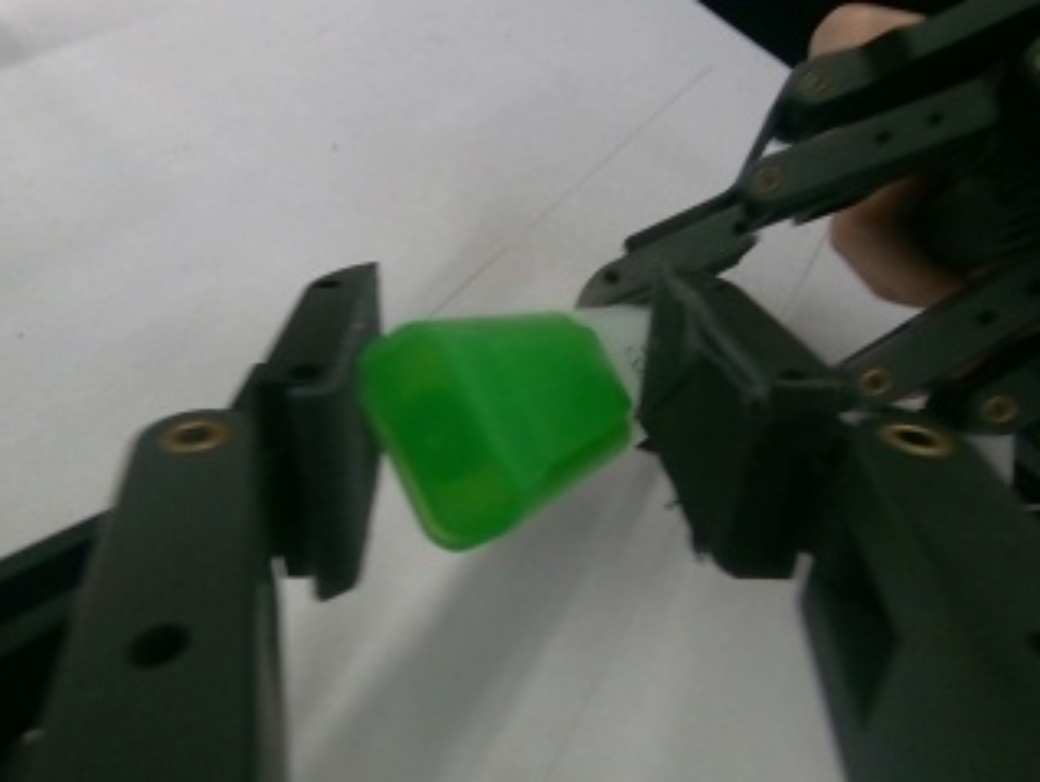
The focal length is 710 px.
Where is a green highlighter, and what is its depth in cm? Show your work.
Pixel: (495, 394)
Opposite edges: (455, 322), (546, 499)
Size in pixels = √((546 - 455)² + (499 - 322)²) = 199 px
Actual size ≈ 2.6 cm
Distance = focal length · actual size / size in pixels = 710 · 2.6 / 199 = 9.3 cm
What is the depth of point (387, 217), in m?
0.22
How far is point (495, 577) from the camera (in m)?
0.17
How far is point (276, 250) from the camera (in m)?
0.20
